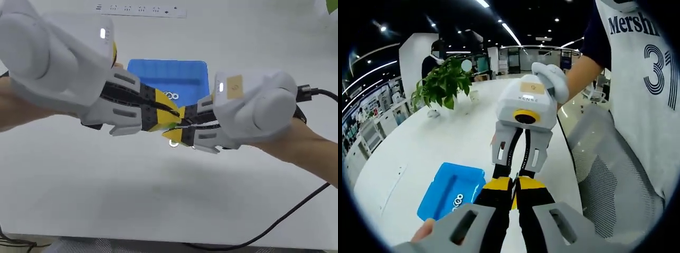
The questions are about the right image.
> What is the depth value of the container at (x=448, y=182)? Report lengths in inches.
9.3in.
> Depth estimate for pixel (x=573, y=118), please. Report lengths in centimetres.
195.2cm.
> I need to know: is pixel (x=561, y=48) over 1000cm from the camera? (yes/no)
No.
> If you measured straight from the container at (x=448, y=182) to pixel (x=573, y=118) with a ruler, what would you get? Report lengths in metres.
2.215m.
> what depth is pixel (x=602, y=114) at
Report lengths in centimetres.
24.7cm.
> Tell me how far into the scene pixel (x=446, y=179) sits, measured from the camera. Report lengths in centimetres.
23.6cm.
